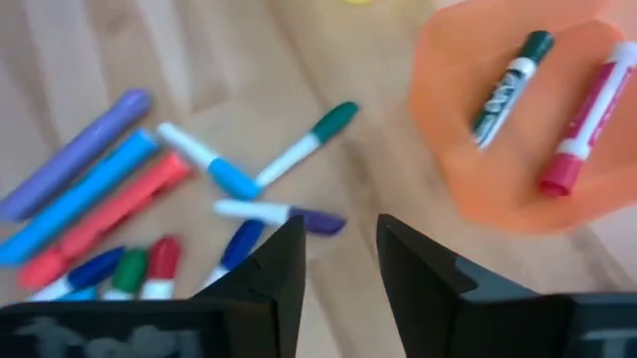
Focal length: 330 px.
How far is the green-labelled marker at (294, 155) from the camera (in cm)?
22.7
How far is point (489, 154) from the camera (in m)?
0.222
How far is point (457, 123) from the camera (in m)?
0.170
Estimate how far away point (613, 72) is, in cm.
21.4
